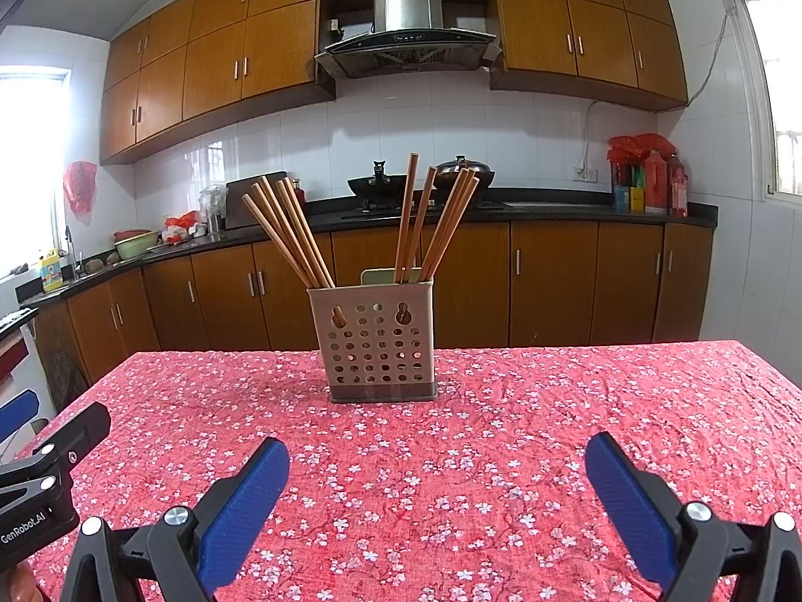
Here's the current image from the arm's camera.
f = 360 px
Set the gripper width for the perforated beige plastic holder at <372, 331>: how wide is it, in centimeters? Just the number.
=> 12.7
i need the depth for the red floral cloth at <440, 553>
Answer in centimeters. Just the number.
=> 22.1
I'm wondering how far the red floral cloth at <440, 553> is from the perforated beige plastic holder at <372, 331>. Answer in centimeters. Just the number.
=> 23.4
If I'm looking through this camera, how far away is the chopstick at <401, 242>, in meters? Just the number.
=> 0.328
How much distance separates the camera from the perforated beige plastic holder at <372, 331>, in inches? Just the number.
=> 14.8
